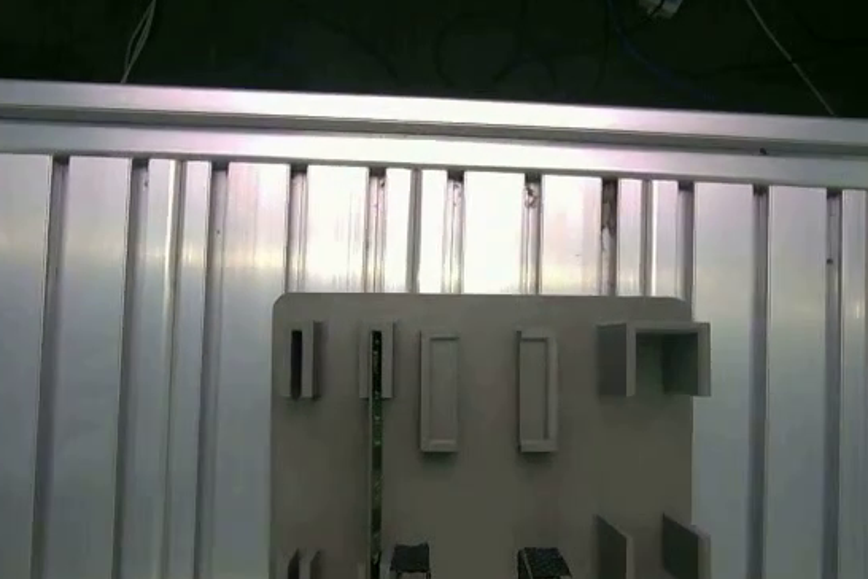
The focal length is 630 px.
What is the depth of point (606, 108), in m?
0.324
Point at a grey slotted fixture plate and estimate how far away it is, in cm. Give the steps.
Pixel: (539, 412)
Edges: (271, 493), (690, 493)
Span in pixels = 690 - 271 = 419 px
Actual span ≈ 20.6 cm
Distance = focal length × actual span / span in pixels = 630 × 20.6 / 419 = 31.0 cm
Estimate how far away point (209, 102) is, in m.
0.317
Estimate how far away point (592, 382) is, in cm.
31.1
